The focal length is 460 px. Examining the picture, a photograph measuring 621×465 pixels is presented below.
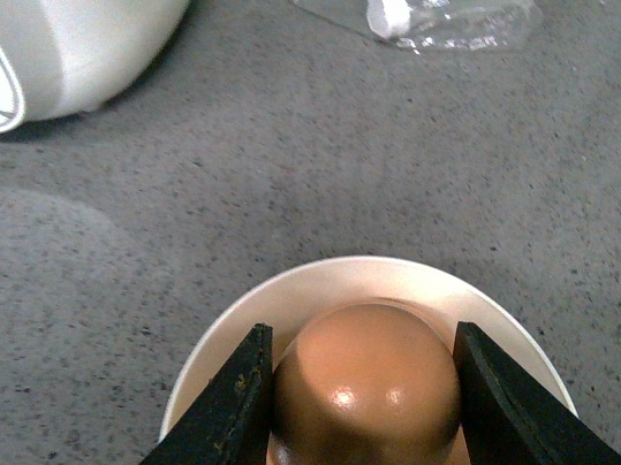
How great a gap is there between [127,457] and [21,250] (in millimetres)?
117

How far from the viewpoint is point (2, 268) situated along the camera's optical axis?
217mm

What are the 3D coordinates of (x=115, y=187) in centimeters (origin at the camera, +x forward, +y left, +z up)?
(24.2, 10.2, 2.4)

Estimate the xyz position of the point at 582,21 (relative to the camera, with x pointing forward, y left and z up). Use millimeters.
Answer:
(308, -185, 144)

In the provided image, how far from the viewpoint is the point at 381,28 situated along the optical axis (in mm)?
291

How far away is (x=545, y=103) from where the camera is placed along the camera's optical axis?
0.27 metres

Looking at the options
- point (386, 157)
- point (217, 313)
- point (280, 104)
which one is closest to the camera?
point (217, 313)

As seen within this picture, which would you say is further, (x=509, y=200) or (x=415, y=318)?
(x=509, y=200)

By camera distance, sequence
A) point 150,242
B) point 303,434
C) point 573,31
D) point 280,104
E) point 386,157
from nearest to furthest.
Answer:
point 303,434 → point 150,242 → point 386,157 → point 280,104 → point 573,31

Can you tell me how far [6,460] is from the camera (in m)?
0.17

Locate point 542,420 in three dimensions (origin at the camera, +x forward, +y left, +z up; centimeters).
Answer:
(7.0, -3.6, -2.9)

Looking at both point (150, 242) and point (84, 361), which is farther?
point (150, 242)

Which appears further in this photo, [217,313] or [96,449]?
[217,313]

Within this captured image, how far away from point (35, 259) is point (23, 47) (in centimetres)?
9.5

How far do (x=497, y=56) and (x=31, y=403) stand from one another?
1.023 feet

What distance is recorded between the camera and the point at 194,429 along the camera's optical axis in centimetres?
6.8

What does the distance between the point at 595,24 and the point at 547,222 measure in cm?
17.9

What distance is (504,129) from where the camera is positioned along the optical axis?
0.832ft

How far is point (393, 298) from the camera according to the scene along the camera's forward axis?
157 millimetres

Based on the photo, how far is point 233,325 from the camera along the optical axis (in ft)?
0.48

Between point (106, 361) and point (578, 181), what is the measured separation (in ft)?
0.79

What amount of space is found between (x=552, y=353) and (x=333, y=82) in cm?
19.2

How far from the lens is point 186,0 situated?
0.29 meters
